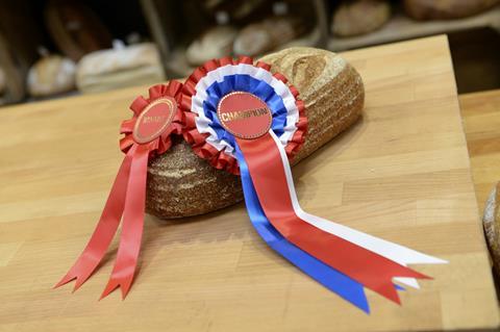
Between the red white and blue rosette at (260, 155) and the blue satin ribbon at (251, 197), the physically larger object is the red white and blue rosette.
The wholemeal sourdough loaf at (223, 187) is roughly 12.1 centimeters across.
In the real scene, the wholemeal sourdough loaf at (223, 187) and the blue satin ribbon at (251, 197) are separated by 5.0 centimeters, point to point.
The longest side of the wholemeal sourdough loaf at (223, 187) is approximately 27.9 centimeters.
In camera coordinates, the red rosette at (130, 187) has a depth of 93.9 centimeters.
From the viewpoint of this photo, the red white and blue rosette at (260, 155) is 92.4 centimeters away.
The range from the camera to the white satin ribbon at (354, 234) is 86.9 centimeters.
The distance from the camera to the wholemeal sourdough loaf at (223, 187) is 95.4 centimeters.
